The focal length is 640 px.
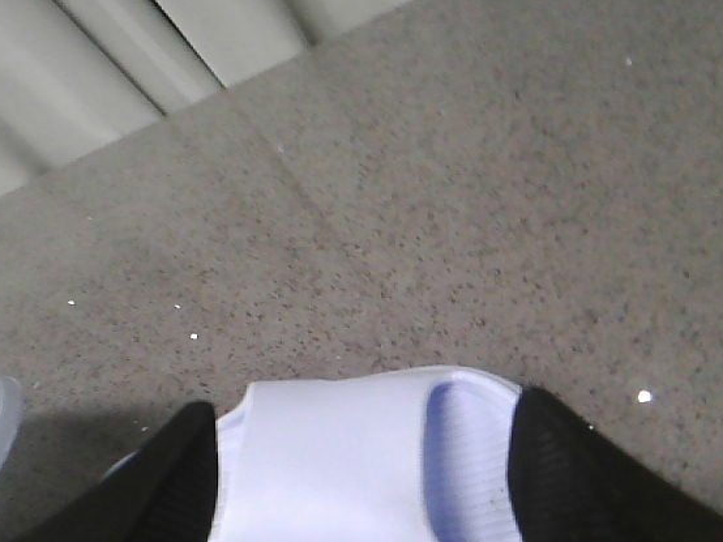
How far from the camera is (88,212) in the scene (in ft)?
1.960

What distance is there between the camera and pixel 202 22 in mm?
570

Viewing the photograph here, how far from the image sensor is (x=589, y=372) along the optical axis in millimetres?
269

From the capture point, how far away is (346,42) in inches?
21.93

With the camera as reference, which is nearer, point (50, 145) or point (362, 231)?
point (362, 231)

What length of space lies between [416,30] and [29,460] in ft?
1.365

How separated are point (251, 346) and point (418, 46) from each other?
0.270m

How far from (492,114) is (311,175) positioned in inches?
5.31

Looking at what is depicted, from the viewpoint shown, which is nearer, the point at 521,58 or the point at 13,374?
the point at 521,58

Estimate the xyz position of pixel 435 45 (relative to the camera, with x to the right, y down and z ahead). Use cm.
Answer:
(5.6, -17.1, 48.4)

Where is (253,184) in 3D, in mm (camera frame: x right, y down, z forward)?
(-82, -66, 488)

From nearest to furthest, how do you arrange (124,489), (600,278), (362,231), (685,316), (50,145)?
1. (124,489)
2. (685,316)
3. (600,278)
4. (362,231)
5. (50,145)

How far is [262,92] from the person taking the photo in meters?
0.576

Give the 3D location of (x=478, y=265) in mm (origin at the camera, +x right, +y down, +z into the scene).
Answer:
(61, -3, 334)

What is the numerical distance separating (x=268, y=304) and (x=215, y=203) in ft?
0.452

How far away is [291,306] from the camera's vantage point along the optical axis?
0.385m

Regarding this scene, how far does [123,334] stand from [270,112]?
221mm

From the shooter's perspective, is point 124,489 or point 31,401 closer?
point 124,489

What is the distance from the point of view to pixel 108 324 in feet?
1.533

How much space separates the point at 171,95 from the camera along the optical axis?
63.4 cm

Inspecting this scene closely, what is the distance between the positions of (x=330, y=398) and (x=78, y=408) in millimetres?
235

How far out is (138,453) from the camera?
94 millimetres

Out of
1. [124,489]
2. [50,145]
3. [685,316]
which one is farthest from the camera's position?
[50,145]
